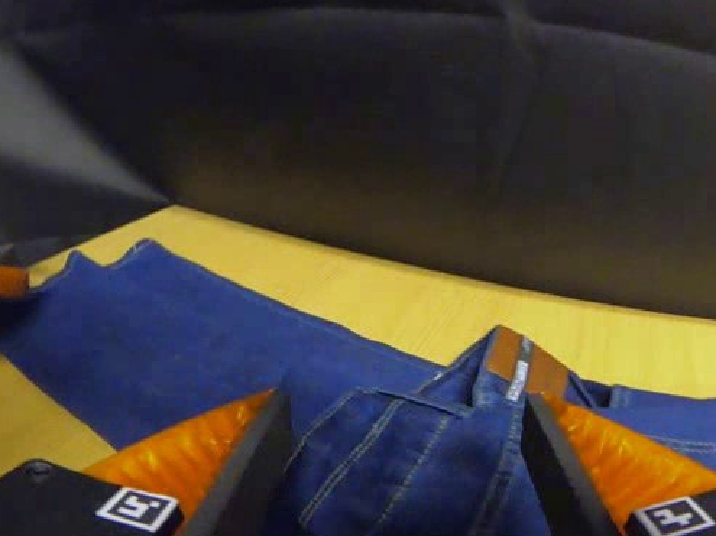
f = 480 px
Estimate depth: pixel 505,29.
25.4 cm.
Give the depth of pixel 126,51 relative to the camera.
42.0 cm.
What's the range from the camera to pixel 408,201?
39.1 cm.
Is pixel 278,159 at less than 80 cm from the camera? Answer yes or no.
Yes.
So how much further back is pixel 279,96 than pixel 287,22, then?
5.4 cm.
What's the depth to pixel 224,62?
37.5 cm.
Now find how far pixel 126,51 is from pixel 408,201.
36.9 cm.
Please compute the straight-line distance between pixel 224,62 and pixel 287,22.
8.5 cm.
